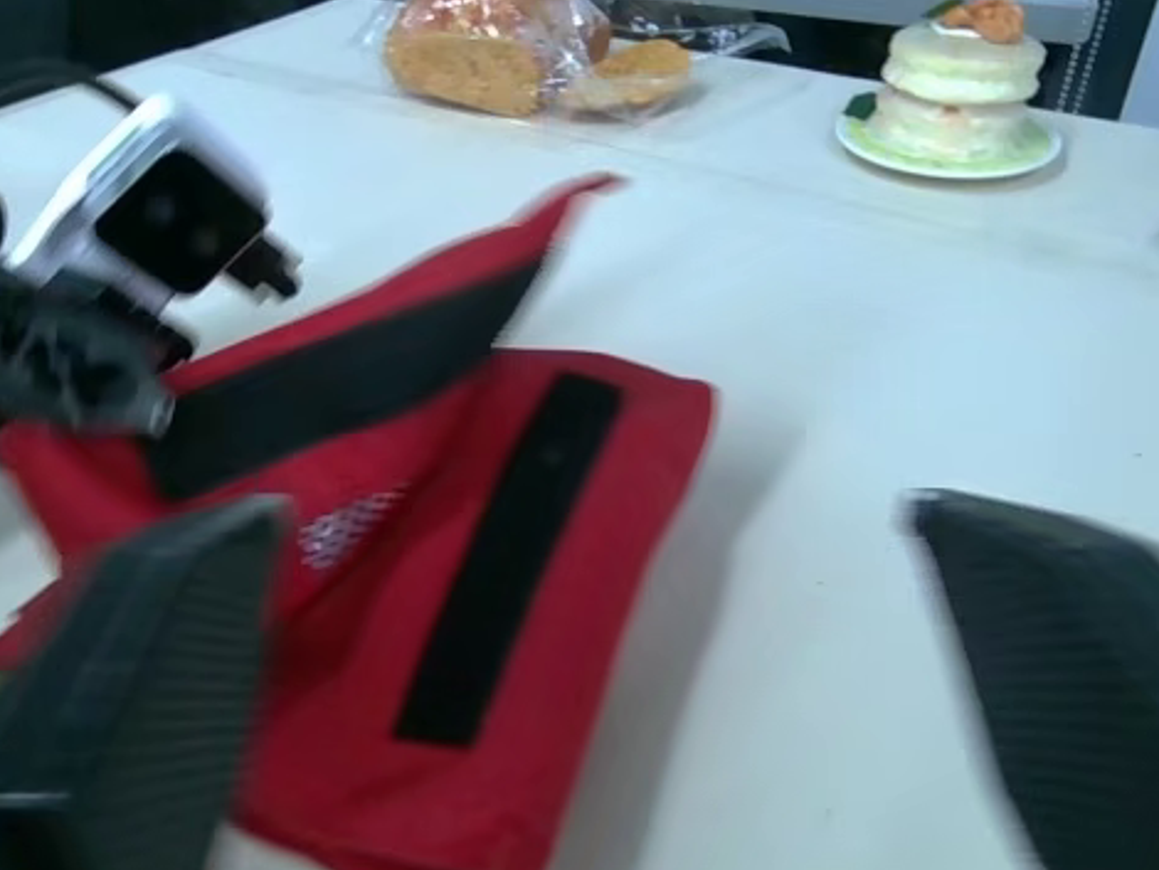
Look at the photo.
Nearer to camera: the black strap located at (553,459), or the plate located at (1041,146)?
The black strap is nearer the lens.

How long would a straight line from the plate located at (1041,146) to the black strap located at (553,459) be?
They're about 41.5 cm apart.

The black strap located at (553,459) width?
My estimate is 2.2 cm.

